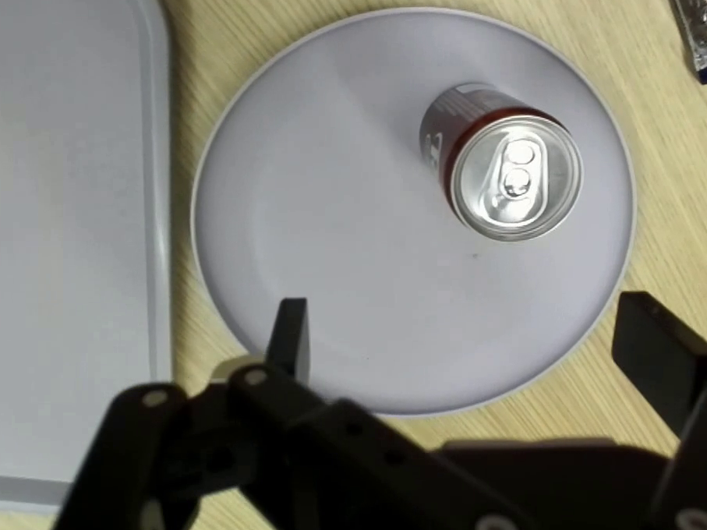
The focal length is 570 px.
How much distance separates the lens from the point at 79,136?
32.9 centimetres

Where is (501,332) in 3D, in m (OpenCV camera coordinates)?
(0.100, 0.046, 0.386)

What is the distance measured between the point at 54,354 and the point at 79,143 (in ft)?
0.51

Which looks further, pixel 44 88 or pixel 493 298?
pixel 493 298

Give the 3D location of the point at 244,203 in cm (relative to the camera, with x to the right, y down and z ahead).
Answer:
(-6.6, -3.8, 34.6)

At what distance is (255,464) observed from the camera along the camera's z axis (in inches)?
4.37

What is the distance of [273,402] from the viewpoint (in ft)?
0.34

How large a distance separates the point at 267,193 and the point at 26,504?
31.8 cm

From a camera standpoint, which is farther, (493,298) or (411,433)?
(411,433)

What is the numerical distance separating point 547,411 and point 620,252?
0.450ft

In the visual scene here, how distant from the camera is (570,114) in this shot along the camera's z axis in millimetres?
318

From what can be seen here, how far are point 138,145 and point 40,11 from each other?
83mm

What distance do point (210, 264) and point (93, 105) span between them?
4.43 inches

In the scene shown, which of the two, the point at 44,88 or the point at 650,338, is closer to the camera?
the point at 650,338

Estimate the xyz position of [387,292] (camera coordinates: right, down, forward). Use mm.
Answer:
(22, 18, 373)

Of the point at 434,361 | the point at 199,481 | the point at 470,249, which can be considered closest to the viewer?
the point at 199,481

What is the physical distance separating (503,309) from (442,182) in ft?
0.52

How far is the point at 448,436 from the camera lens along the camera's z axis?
0.43 meters

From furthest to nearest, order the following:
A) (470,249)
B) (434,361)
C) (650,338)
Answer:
1. (434,361)
2. (470,249)
3. (650,338)

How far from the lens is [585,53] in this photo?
1.015 feet

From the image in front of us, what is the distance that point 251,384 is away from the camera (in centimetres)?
11.0

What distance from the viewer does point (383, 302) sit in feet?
1.23

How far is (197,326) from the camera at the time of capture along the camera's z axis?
0.39m
